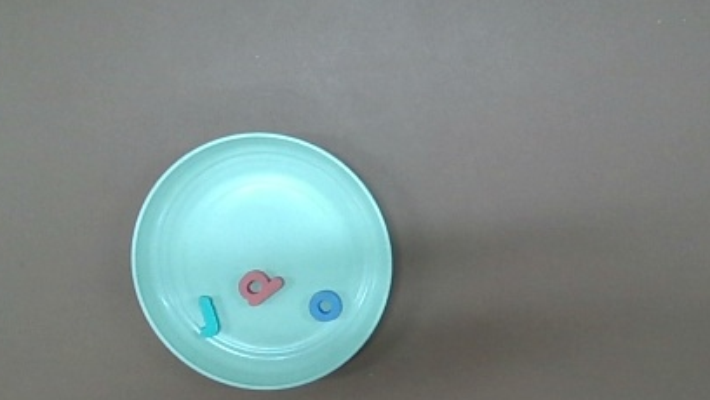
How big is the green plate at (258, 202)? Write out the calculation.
Actual size ≈ 19.7 cm
Edges: (133, 261), (390, 261)
Size in the image = 390 - 133 = 257 px
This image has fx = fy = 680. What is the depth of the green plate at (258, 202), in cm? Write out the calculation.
Depth = focal length × actual size / size in the image = 680 × 19.7 / 257 = 52.1 cm
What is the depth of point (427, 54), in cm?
51.0
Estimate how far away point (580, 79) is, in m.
0.511
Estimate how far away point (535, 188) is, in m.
0.524
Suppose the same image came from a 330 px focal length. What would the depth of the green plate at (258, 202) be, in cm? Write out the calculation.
Depth = focal length × actual size / size in the image = 330 × 19.7 / 257 = 25.3 cm
